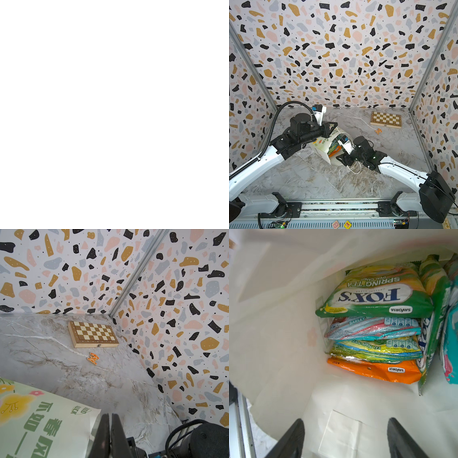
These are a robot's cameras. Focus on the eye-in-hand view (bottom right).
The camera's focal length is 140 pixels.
Question: Work out how far left or right the snacks at <375, 322> is from the claw. Measure in cm.
Answer: 4.1 right

Question: Work out how far left or right the green packet at <375, 291> is from the claw. Measure in cm.
Answer: 4.0 right

Question: Work out how far left or right the orange packet at <375, 370> is from the claw. Measure in cm.
Answer: 4.4 right

Question: Looking at the wrist camera feed, what's the up/down separation between the snacks at <375, 322> and the gripper's pointing line? Measure in cm.
Answer: 3.4 up

Question: Up or down, in the image from the gripper's camera, to point the fingers at the green packet at <375, 291>?
Answer: up

